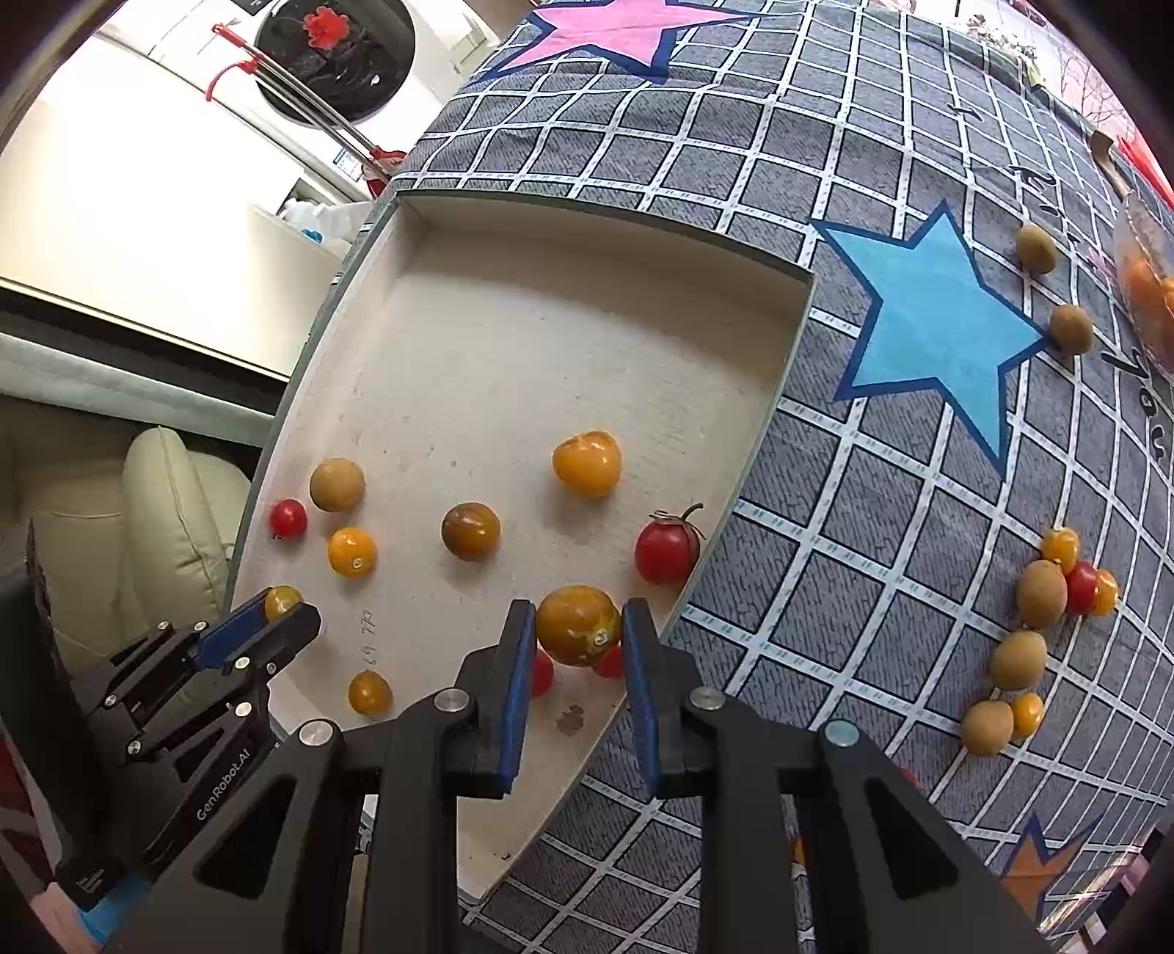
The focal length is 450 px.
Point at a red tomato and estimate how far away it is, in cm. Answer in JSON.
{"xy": [670, 541], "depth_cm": 14.6}
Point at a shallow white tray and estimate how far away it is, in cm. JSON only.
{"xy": [491, 329], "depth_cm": 19.6}
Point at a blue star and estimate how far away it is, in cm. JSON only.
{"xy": [939, 329], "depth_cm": 13.6}
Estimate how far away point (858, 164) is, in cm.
14.6
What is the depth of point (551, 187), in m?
0.198
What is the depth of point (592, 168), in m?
0.193
